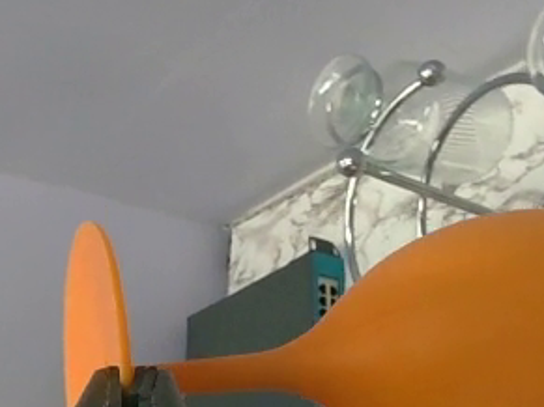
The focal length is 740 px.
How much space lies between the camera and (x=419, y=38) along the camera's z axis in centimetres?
68.7

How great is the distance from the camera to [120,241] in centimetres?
102.9

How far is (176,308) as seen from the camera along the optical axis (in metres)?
1.05

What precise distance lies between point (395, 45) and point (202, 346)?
477 mm

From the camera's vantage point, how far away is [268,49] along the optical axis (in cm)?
70.4

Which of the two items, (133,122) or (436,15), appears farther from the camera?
(133,122)

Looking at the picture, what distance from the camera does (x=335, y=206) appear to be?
34.71 inches

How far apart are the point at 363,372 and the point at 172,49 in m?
0.57

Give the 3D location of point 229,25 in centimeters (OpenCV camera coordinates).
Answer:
(-4.0, -15.7, 67.2)

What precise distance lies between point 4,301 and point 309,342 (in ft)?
2.67

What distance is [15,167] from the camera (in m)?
0.94

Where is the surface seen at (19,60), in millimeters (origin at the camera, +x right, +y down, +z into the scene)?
(-251, -143, 720)

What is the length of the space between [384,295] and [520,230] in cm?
3.8

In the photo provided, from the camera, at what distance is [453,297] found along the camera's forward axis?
17.8 cm

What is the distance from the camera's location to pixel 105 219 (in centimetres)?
102.7

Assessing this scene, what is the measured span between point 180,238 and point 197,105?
33.2 centimetres

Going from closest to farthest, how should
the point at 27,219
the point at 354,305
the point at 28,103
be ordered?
the point at 354,305 → the point at 28,103 → the point at 27,219

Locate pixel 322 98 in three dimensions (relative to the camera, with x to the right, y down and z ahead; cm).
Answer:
(2.9, -6.2, 45.9)

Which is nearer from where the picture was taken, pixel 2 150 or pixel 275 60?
pixel 275 60

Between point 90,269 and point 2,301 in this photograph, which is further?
point 2,301

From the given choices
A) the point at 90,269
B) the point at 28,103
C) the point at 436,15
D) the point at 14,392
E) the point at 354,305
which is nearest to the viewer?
the point at 90,269

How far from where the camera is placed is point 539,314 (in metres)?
0.18

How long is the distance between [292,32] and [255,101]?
124 mm
